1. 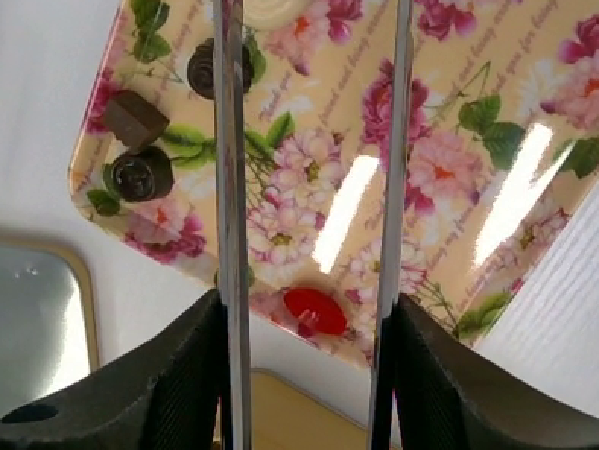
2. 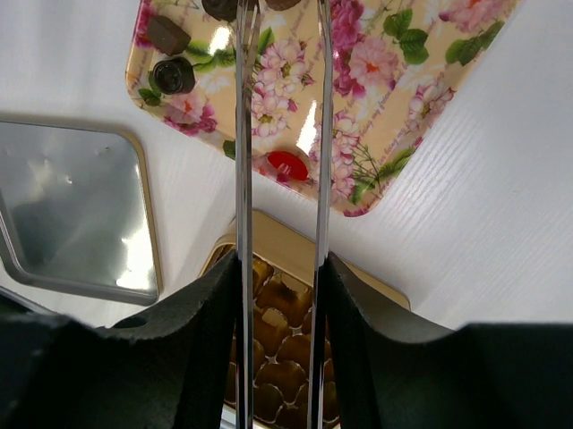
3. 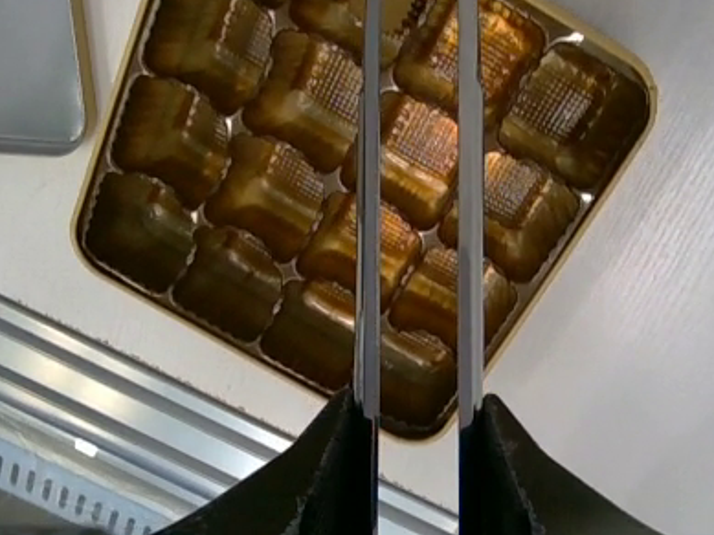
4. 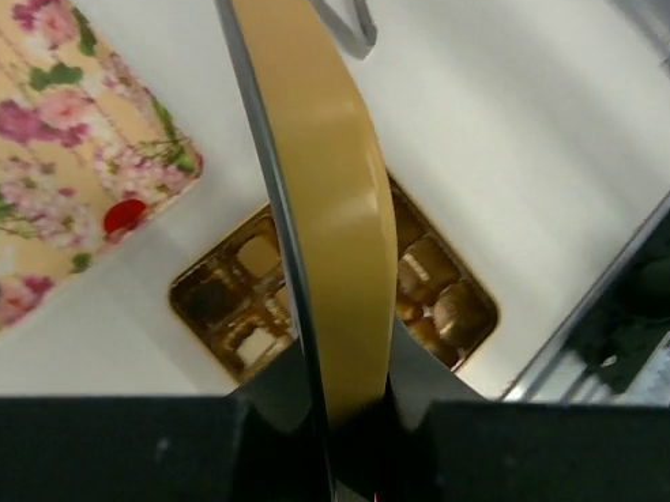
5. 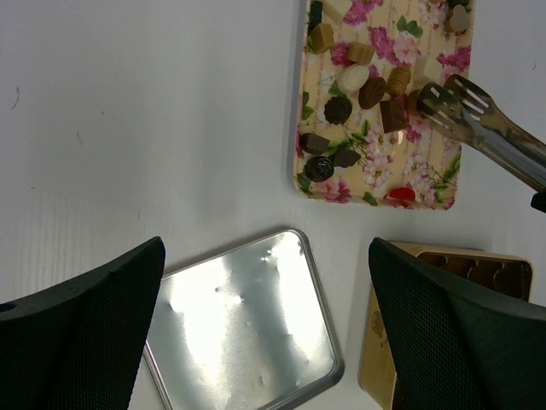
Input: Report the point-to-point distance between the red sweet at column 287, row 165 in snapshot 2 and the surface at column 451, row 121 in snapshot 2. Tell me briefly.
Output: I'd say 0.121 metres.
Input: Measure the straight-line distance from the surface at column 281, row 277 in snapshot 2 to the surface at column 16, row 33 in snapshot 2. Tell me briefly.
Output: About 0.289 metres apart.
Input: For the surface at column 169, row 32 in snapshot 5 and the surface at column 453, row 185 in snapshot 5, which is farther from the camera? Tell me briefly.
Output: The surface at column 453, row 185 in snapshot 5 is farther.
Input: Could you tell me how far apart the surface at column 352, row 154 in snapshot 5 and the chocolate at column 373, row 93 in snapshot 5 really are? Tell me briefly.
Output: It's about 0.070 metres.
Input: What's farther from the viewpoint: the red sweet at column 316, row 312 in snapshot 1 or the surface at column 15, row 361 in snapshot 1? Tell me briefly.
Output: The surface at column 15, row 361 in snapshot 1, I'd say.
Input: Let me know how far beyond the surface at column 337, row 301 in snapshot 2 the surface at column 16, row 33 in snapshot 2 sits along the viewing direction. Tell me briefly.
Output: The gap is 0.178 metres.
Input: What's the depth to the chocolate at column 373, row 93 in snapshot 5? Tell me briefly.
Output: Close to 0.355 metres.
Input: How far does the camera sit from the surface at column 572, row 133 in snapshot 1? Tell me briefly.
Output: The camera is 0.247 metres from the surface at column 572, row 133 in snapshot 1.
